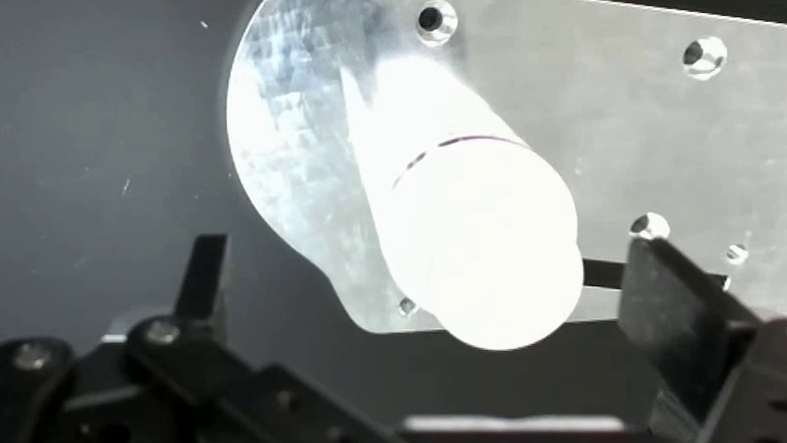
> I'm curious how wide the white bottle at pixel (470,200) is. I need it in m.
0.054
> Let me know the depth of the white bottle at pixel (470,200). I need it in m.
0.195
